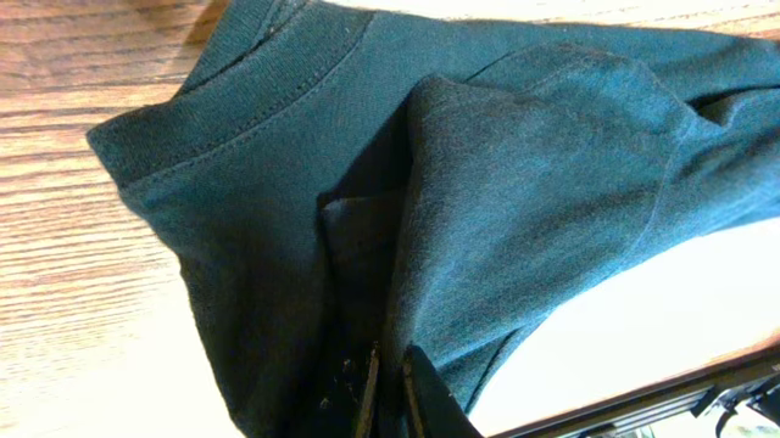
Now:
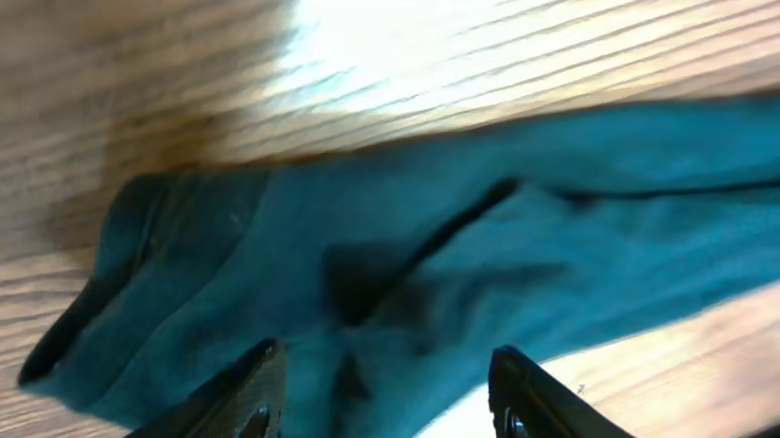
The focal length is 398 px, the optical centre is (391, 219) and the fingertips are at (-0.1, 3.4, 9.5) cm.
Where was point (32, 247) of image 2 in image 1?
[130, 75]
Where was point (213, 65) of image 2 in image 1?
out of view
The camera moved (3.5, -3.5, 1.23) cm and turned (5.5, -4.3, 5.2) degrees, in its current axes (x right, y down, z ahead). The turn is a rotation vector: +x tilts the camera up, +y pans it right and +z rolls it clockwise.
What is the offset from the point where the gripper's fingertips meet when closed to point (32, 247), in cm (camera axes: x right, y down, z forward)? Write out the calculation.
In image 1: (130, 75)
Lens distortion: small
With the camera's turn undone = (130, 75) rotated by (-5.5, 4.3, -5.2) degrees = (167, 143)
Disparity in x = 167 - 32 = 135 px
Pixels from centre = 167 - 391 = -224 px
Depth = (focal length * move right - pixels from centre * move ahead) / disparity = (398 * 3.5 - (-224) * 1.23) / 135 = (1393 - (-275.52)) / 135 = 1668.52 / 135 = 12.4 cm
Right of the camera: about -11.4 cm
Down from the camera: about 0.9 cm
Offset = (right, down, depth) - fingertips = (-11.4, 0.9, 12.4) - (-0.1, 3.4, 9.5) = (-11.3, -2.5, 2.9) cm
Between the fingers? no
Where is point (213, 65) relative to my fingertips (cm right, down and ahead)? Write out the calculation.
In image 1: out of view, so can't triangulate
Depth by eye: about 11.1 cm
Right of the camera = (x - centre x) * depth / focal length = (213 - 391) * 11.1 / 398 = -5.0 cm
Down from the camera = (y - centre y) * depth / focal length = (65 - 219) * 11.1 / 398 = -4.3 cm
Offset = (right, down, depth) - fingertips = (-5.0, -4.3, 11.1) - (-0.1, 3.4, 9.5) = (-4.9, -7.7, 1.6) cm
Between the fingers? no
